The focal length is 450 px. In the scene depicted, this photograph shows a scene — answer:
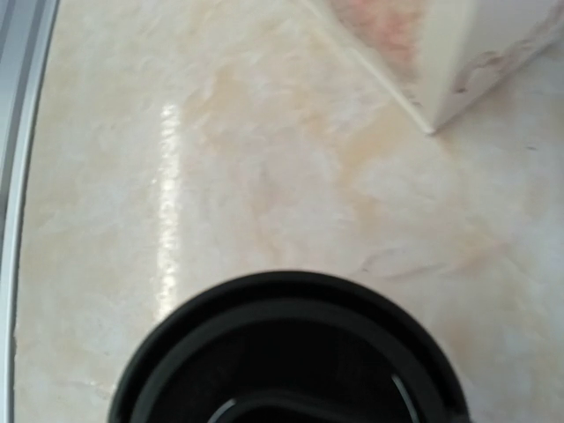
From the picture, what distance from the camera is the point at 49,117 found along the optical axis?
272 millimetres

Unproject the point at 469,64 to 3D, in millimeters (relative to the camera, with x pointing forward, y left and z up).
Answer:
(176, -81, 62)

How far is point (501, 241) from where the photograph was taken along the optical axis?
0.704 ft

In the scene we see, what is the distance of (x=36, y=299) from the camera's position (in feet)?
0.784

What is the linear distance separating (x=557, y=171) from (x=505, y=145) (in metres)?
0.032

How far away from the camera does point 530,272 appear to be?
20.8 cm

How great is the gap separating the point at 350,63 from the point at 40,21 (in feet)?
0.757

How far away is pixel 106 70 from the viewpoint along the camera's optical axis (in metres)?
0.275

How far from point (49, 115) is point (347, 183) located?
0.196 meters

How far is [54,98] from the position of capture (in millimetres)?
276

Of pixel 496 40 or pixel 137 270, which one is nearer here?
pixel 496 40

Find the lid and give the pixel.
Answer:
(286, 352)

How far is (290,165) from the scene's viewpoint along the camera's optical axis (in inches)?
9.47

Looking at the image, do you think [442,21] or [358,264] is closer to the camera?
[442,21]

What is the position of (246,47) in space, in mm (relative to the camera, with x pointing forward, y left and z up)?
(265, 19, 101)

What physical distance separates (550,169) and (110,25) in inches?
11.43

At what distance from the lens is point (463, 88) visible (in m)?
0.200

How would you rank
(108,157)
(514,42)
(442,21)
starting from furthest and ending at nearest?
1. (108,157)
2. (514,42)
3. (442,21)
